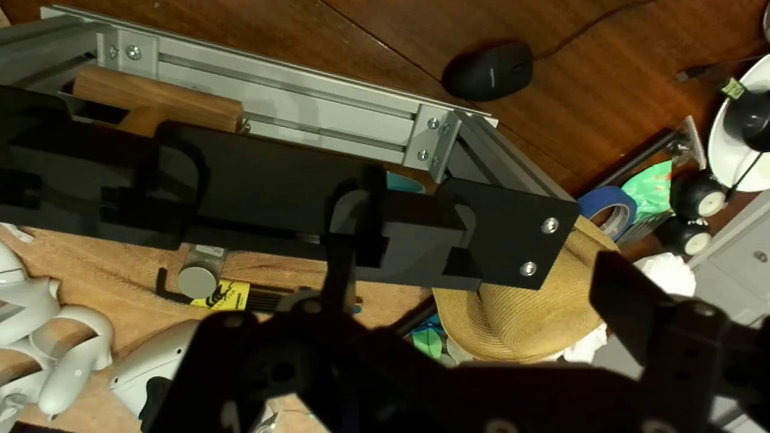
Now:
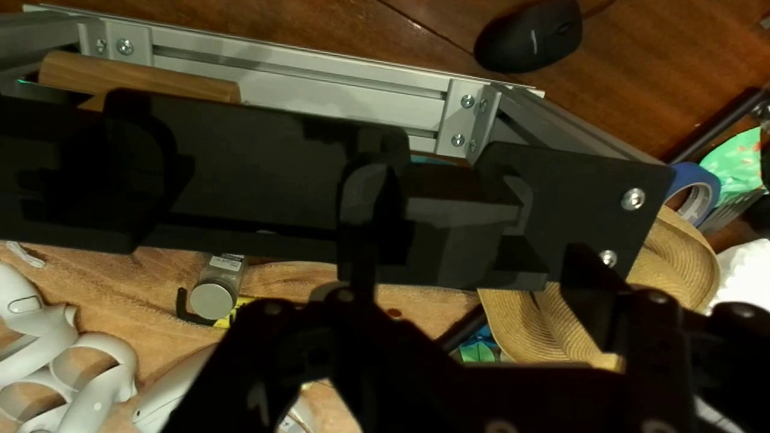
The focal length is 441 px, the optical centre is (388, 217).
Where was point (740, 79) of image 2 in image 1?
[658, 120]
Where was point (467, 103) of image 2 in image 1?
[433, 125]
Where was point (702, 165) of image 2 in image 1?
[624, 188]
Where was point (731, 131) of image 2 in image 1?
[649, 162]
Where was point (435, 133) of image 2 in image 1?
[404, 148]
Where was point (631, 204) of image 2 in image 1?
[548, 229]
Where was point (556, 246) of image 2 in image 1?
[492, 257]
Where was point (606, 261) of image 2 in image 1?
[528, 270]
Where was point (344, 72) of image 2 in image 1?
[329, 90]
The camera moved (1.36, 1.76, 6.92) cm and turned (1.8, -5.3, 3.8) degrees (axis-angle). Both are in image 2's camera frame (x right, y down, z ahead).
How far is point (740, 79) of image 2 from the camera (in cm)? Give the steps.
Same point in image 1: (658, 120)
Lens distortion: small
With the camera's turn undone = (658, 120) rotated by (-1.8, 5.3, -3.8) degrees = (708, 109)
Disparity in x = 708 - 740 = -32 px
Pixels from centre = 708 - 388 = 320 px
Depth = (focal length * move right - pixels from centre * move ahead) / disparity = (441 * 1.36 - 320 * 6.92) / (-32) = (599.76 - 2214.4) / (-32) = -1614.64 / (-32) = 50.5 cm
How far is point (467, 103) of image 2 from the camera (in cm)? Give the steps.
Same point in image 1: (433, 125)
Lens distortion: small
With the camera's turn undone = (433, 125) rotated by (-1.8, 5.3, -3.8) degrees = (468, 134)
Disparity in y = 134 - 103 = 31 px
Pixels from centre = 134 - 217 = -83 px
Depth = (focal length * move down - pixels from centre * move ahead) / disparity = (441 * 1.76 - (-83) * 6.92) / 31 = (776.16 - (-574.36)) / 31 = 1350.52 / 31 = 43.6 cm
